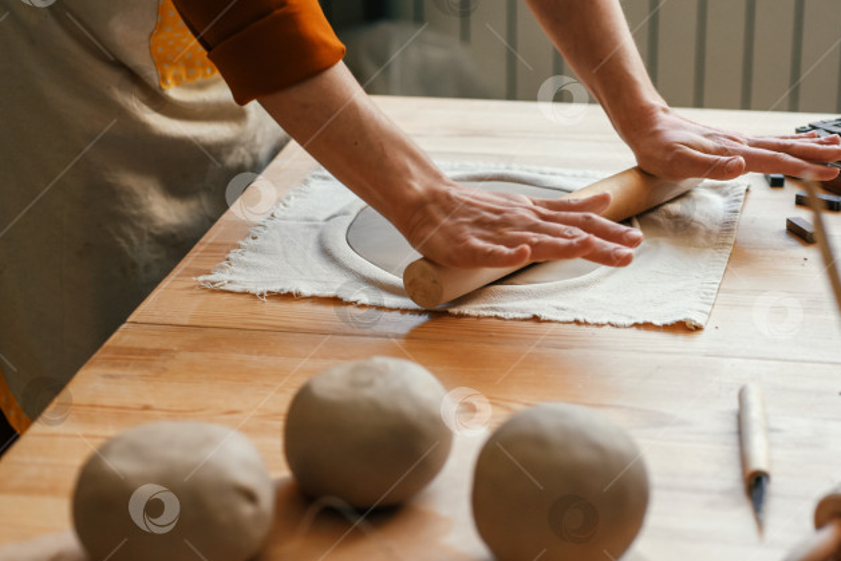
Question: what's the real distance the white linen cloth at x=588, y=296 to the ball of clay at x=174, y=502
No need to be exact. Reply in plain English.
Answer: My estimate is 0.5 m.

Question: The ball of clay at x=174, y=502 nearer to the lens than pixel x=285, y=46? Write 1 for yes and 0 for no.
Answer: 1

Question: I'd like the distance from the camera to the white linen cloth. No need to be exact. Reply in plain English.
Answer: The camera is 1.4 m from the white linen cloth.

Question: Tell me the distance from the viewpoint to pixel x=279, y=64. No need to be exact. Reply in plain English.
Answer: The camera is 1.3 m from pixel x=279, y=64.

